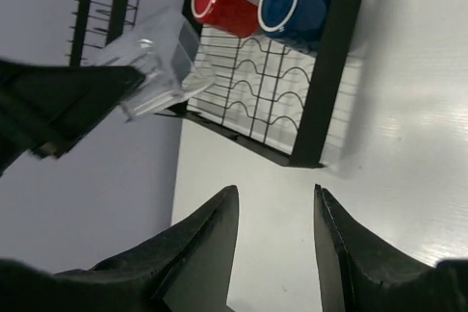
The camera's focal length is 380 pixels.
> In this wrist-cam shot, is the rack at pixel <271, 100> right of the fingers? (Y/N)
N
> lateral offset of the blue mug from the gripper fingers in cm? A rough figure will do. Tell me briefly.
Close to 1 centimetre to the right.
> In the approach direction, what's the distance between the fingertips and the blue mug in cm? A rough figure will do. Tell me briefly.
Approximately 31 centimetres.
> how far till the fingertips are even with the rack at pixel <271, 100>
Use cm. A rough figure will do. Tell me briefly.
About 34 centimetres along the axis.
